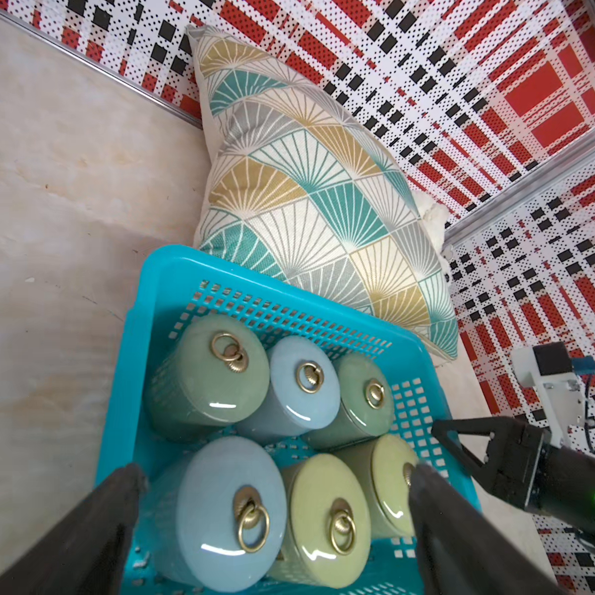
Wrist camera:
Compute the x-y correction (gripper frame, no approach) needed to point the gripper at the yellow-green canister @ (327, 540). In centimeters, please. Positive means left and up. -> [-4.0, -16.0]
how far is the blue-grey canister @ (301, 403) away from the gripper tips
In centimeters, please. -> 18.7
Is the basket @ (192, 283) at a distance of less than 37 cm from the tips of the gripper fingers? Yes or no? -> yes
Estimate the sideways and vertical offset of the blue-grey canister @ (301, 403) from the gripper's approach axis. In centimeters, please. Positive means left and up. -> [-2.6, -11.4]
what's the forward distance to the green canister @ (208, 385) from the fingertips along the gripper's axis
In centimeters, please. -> 12.0
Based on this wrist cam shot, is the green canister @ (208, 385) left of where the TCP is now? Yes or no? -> yes
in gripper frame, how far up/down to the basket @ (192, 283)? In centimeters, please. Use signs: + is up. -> -2.6
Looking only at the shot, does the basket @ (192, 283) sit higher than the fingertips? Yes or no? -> yes
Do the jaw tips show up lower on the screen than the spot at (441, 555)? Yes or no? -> no
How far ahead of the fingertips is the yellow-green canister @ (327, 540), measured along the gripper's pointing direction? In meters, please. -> 0.073
